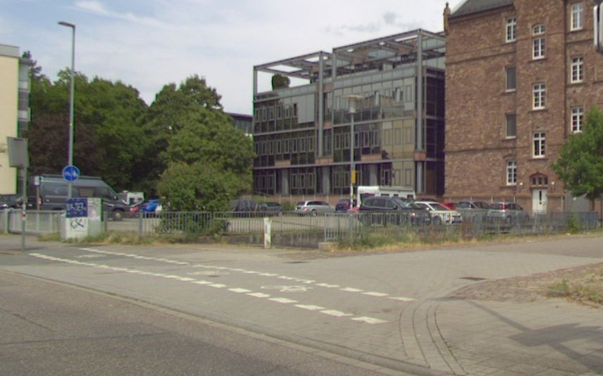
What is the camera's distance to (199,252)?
22243 mm

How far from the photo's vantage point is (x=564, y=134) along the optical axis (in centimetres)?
5124

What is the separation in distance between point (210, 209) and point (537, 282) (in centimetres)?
1612

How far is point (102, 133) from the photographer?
7416 cm

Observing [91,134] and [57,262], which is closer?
[57,262]

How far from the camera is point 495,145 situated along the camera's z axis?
5634 cm

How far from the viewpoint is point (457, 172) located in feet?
195

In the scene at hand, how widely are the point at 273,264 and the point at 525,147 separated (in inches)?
1585

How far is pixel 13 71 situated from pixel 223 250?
176 ft

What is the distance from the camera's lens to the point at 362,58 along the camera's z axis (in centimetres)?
7552

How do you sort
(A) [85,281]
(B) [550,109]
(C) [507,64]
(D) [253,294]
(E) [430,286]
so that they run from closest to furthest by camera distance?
(D) [253,294] < (E) [430,286] < (A) [85,281] < (B) [550,109] < (C) [507,64]

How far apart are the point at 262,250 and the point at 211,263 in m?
5.94

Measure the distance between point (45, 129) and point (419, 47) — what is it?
1399 inches

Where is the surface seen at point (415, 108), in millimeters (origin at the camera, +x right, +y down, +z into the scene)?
(10668, -7238, 64034)

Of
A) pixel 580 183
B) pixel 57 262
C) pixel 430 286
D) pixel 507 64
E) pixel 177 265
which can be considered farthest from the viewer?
pixel 507 64

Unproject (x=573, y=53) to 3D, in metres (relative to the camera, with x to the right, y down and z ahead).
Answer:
(20.70, -10.02, 50.97)

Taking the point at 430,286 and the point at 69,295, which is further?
the point at 430,286

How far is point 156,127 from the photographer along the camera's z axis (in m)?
81.1

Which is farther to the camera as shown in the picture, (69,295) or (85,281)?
(85,281)

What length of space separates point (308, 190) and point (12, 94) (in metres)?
29.1

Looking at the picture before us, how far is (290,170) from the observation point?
253ft

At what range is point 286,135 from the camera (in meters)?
77.9

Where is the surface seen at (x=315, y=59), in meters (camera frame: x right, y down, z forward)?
(1.76, -13.23, 74.80)
